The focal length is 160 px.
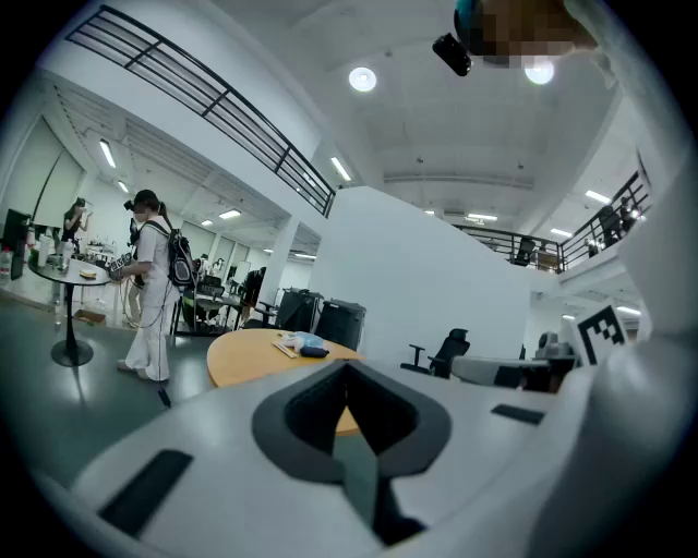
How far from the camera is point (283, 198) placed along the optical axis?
2.516 meters

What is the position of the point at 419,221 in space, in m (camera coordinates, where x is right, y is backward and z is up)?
(1.197, -2.602, 0.965)

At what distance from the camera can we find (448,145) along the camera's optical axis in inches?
135.99

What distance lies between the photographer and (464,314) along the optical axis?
6.716 ft

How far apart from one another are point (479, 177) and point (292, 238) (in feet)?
19.502

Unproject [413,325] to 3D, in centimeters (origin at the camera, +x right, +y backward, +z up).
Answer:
(95.7, -229.0, -69.9)

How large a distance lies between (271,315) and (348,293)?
4.744 feet

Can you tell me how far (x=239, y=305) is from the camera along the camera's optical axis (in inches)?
91.32

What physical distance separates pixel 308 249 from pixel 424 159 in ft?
16.001

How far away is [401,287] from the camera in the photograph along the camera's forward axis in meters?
2.494

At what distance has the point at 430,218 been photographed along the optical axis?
8.304 feet

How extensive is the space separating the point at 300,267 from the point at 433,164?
19.588 ft

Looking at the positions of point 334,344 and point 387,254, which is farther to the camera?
point 387,254

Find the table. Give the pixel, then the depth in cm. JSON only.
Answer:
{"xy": [244, 355], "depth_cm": 65.7}

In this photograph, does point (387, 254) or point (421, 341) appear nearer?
point (421, 341)

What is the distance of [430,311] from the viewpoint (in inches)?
88.41

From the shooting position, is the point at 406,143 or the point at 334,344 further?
the point at 406,143

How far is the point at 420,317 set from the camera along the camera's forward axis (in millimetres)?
2279
